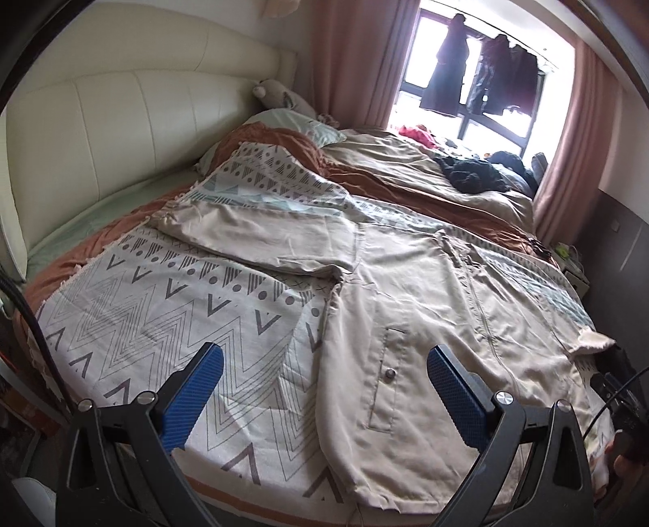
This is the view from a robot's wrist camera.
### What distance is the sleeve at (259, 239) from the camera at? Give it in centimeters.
48.6 centimeters

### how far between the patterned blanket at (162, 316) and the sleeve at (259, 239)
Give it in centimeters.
25.2 centimeters

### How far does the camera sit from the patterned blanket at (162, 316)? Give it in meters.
0.289 meters

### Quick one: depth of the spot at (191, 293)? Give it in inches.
13.2 inches

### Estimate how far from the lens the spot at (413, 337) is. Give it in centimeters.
33.8 centimeters

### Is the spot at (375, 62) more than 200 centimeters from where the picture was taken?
no

